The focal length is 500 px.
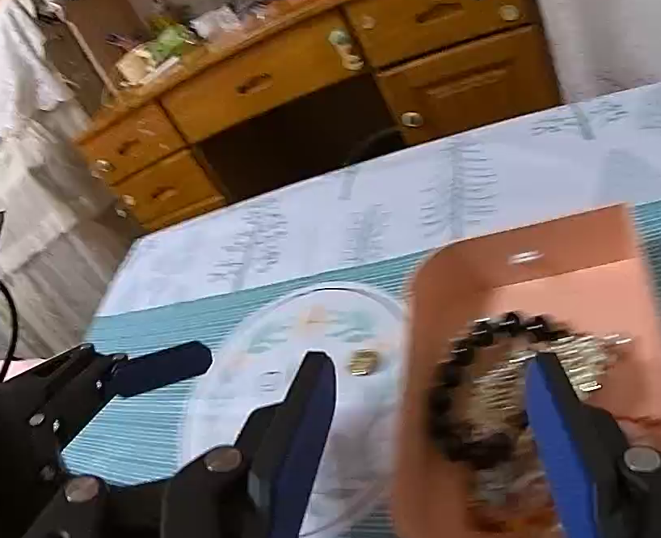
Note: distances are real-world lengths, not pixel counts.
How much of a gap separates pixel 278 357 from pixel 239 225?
0.674 feet

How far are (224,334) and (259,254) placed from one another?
3.51 inches

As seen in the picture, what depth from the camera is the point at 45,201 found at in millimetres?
1233

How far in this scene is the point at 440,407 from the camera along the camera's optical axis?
0.804ft

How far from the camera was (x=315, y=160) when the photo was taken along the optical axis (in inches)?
61.17

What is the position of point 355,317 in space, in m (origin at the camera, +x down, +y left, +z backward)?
(0.034, -0.017, -0.350)

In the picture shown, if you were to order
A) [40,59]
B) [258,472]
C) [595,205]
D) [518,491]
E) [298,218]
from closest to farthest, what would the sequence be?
[258,472] → [518,491] → [595,205] → [298,218] → [40,59]

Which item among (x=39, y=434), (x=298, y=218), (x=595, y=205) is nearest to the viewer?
(x=39, y=434)

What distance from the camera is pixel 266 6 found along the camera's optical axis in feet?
3.40

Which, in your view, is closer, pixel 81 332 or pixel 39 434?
pixel 39 434

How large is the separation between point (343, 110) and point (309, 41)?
1.469ft

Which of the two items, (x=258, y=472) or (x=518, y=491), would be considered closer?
(x=258, y=472)

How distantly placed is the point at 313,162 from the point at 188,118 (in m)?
0.55

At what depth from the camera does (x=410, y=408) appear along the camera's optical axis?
231mm

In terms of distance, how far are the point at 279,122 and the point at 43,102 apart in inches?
29.29

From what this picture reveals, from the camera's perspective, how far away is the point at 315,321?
1.208ft

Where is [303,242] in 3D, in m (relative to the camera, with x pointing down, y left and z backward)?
(-0.024, 0.024, -0.445)

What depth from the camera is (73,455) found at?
1.360 feet

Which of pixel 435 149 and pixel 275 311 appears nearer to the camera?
pixel 275 311

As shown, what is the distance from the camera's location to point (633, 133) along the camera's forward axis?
326 millimetres

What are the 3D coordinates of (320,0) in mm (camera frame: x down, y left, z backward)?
(-509, 38, -853)

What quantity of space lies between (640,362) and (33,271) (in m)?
1.72

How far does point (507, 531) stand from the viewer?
18.7 centimetres
